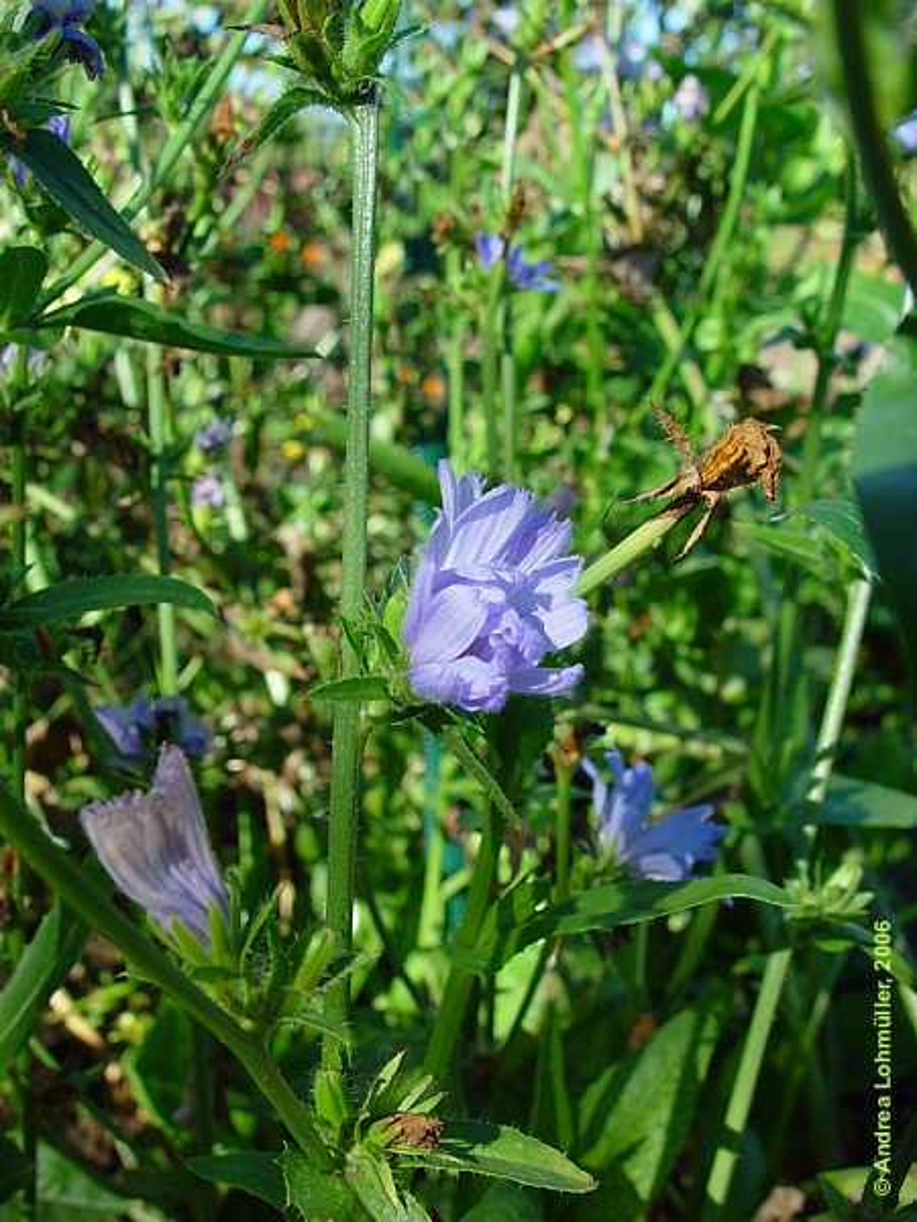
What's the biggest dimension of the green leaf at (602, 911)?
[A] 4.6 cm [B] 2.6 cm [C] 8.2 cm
A
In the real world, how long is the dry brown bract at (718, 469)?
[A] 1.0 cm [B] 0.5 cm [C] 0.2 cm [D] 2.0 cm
D
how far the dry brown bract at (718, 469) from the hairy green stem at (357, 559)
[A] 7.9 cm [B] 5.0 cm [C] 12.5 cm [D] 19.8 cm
B
